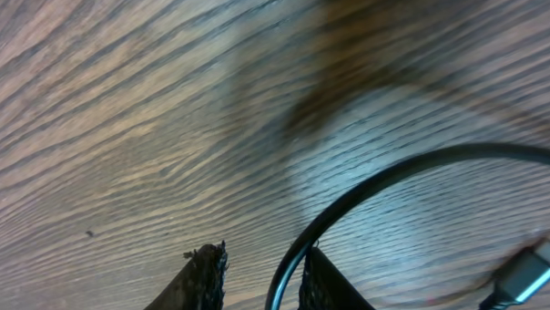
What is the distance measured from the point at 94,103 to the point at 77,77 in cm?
1.1

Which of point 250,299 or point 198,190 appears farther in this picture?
point 250,299

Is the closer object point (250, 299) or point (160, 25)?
point (160, 25)

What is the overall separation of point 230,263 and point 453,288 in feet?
0.367

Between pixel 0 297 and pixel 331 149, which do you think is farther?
pixel 0 297

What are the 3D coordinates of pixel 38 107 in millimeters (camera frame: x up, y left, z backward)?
(21, 102, -123)

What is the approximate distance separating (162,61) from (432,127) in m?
0.097

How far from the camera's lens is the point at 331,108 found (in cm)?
10.4

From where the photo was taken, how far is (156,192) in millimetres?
140

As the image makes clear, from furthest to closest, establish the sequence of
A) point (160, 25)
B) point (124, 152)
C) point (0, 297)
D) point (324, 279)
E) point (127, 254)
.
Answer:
point (0, 297) → point (127, 254) → point (124, 152) → point (160, 25) → point (324, 279)

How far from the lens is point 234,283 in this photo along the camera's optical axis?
17.0 centimetres

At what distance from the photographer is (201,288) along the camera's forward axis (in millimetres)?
68

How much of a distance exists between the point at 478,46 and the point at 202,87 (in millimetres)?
89

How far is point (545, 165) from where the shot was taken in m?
0.104

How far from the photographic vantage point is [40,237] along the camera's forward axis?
0.178 metres

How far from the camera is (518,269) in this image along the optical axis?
12.8 centimetres

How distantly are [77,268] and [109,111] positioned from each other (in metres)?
0.132

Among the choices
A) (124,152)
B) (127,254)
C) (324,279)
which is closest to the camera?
(324,279)

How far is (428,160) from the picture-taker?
0.109 meters

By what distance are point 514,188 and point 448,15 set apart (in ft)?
0.229

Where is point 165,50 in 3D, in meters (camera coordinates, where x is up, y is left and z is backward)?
(0.036, 0.038, -0.102)

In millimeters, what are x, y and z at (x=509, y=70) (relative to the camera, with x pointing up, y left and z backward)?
(25, -70, -89)

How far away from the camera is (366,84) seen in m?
0.098
